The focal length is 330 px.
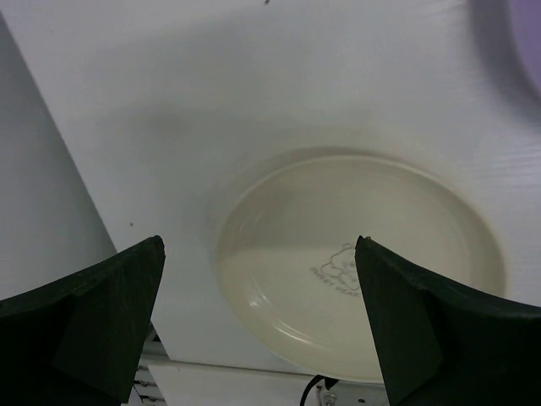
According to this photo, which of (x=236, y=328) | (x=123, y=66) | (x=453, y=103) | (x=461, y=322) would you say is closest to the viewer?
(x=461, y=322)

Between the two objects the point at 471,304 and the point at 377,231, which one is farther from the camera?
the point at 377,231

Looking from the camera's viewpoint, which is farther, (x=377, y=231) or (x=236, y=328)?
(x=236, y=328)

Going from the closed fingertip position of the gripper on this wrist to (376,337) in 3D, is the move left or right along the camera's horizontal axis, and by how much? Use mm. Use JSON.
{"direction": "right", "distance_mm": 45}

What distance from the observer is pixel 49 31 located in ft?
0.75

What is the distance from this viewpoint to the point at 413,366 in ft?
0.29

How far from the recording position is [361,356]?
0.933 ft

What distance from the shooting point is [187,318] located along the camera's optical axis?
13.21 inches

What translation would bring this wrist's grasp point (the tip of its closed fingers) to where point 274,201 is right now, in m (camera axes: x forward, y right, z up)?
(0.095, 0.007, 0.020)

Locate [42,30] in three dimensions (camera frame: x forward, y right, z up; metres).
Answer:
(0.228, -0.161, 0.120)

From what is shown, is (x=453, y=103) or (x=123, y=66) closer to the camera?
(x=453, y=103)

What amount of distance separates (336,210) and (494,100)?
112 mm

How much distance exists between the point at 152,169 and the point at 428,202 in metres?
0.20

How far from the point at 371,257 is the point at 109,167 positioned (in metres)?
0.23

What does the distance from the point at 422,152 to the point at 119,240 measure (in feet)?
0.87

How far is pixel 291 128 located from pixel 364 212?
0.253 feet

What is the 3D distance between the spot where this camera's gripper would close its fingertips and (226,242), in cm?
12.9

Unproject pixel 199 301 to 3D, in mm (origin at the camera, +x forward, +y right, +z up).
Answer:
(318, -72, -94)

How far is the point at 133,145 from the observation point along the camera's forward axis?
9.99 inches

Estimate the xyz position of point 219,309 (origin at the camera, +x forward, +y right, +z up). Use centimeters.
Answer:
(31.6, -5.2, -10.1)

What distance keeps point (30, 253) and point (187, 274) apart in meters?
0.15

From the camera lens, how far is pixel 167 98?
0.23m

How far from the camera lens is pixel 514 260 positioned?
0.715 ft

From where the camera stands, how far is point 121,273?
0.353ft

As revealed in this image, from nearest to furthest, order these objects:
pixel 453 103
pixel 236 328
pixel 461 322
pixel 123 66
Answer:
pixel 461 322 → pixel 453 103 → pixel 123 66 → pixel 236 328

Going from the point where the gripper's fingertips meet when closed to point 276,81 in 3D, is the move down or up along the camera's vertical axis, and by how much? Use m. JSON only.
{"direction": "up", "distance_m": 0.093}

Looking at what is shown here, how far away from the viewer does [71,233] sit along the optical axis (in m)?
0.35
